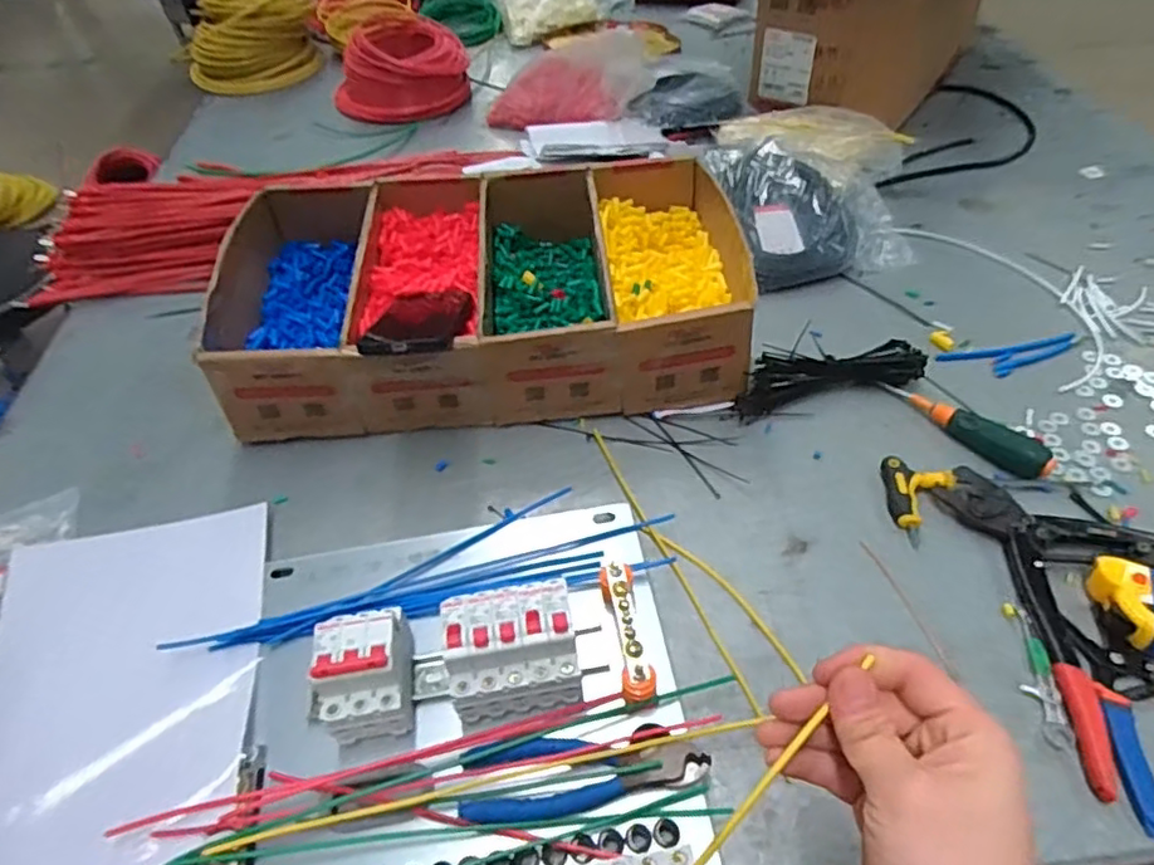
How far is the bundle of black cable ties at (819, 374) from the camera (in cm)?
72.8
